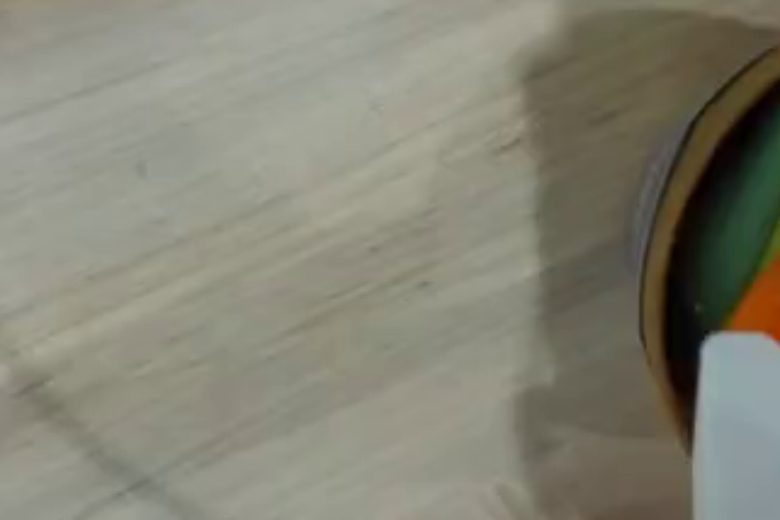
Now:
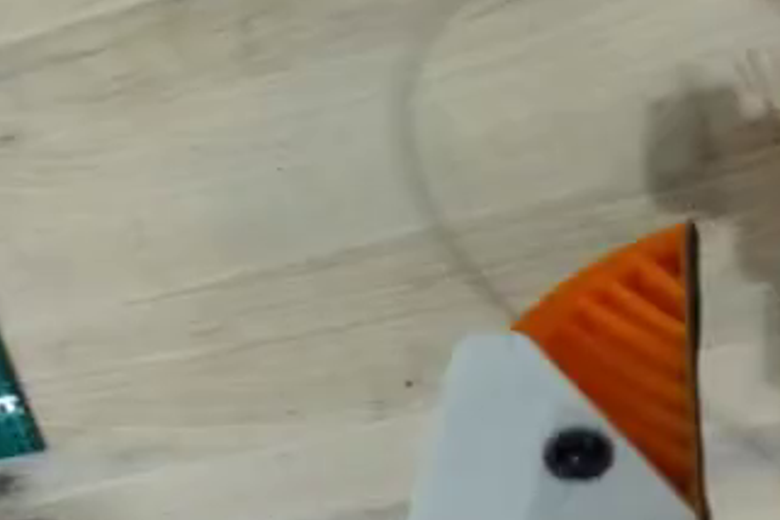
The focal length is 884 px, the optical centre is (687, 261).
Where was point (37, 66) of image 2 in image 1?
out of view
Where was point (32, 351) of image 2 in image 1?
out of view
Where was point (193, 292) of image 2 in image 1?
out of view
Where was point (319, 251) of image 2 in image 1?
out of view
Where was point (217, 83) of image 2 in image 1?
out of view
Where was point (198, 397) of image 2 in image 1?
out of view
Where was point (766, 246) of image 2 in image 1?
out of view
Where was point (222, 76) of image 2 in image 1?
out of view
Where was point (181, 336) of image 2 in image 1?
out of view
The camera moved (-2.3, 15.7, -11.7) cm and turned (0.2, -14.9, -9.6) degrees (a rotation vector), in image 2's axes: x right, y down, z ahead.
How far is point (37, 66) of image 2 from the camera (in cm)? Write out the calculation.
In image 1: out of view, so can't triangulate
Depth by eye ≈ 35.5 cm
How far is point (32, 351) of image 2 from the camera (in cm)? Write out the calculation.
In image 1: out of view, so can't triangulate
Depth by eye ≈ 37.6 cm
